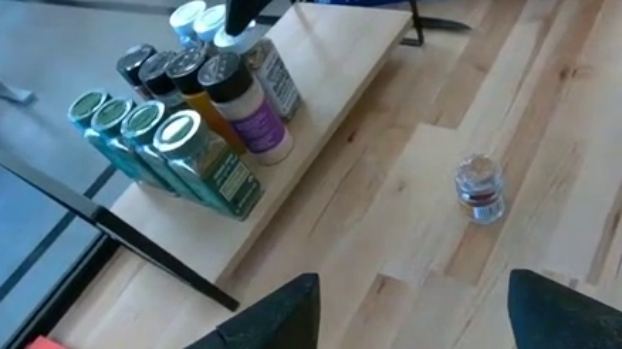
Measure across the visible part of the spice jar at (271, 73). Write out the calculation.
Physical span ≈ 9.5 cm
Edges: (236, 35), (299, 103)
Apparent span = sqrt((299 - 236)^2 + (103 - 35)^2) = 93 px
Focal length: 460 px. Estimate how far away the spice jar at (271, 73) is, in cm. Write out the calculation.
Depth = focal length * physical span / apparent span = 460 * 9.5 / 93 = 47.0 cm
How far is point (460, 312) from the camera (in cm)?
38.1
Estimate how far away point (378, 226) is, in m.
0.454
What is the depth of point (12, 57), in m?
3.097
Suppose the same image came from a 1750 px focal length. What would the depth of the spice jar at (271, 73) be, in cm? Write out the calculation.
Depth = focal length * physical span / apparent span = 1750 * 9.5 / 93 = 178.8 cm
